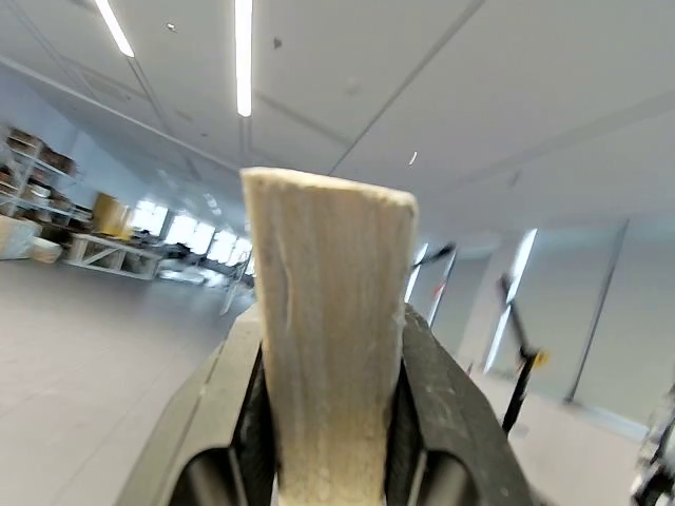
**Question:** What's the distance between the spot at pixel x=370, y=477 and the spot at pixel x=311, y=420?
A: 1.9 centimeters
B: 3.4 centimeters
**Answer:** A

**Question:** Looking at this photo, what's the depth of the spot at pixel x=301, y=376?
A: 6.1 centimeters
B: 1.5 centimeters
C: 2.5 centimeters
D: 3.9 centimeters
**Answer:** A

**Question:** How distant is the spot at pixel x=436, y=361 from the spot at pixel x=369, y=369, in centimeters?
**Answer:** 1.4 centimeters

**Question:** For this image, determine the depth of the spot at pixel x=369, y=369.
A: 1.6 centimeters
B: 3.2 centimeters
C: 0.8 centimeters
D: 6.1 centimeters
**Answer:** D

